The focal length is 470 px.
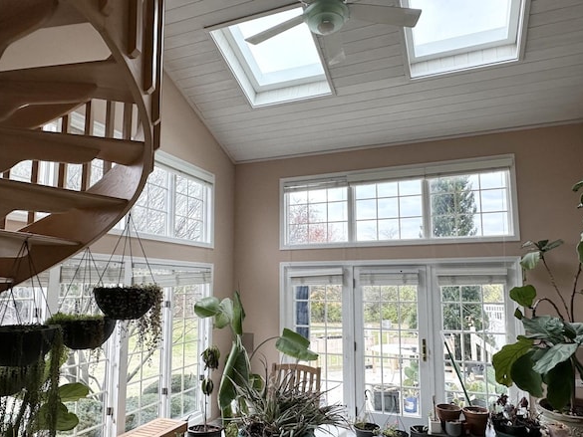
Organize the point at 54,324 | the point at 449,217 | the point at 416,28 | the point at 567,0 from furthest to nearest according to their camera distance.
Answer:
the point at 449,217 → the point at 416,28 → the point at 567,0 → the point at 54,324

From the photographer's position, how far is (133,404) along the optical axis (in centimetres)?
413

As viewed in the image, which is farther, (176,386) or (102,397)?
(176,386)

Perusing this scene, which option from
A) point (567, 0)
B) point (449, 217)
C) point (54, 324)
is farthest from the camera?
point (449, 217)

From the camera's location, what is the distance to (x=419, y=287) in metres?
5.12

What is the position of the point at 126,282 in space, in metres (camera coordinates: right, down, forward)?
(-1.45, 0.56, 4.06)

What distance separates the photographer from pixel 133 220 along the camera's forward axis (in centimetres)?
425

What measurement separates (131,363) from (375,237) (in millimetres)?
2919

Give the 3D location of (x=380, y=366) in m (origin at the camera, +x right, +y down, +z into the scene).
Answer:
(0.98, 1.65, 5.19)

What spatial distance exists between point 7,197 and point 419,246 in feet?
13.6

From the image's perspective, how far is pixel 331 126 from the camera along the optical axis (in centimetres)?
530

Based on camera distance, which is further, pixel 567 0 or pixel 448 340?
pixel 448 340

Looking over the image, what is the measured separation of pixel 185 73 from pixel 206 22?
77 cm

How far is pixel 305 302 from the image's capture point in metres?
5.63

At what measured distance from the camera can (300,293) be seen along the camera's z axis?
18.6 feet

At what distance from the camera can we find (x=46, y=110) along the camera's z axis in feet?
7.47

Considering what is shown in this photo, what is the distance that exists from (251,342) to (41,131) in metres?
4.38

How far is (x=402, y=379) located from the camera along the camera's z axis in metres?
5.08

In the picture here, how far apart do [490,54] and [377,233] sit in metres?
2.18

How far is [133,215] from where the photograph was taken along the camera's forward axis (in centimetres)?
425

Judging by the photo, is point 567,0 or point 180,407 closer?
point 567,0

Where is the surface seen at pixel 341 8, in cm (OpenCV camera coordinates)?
(28, -119, 265)

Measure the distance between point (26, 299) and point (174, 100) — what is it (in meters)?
2.58
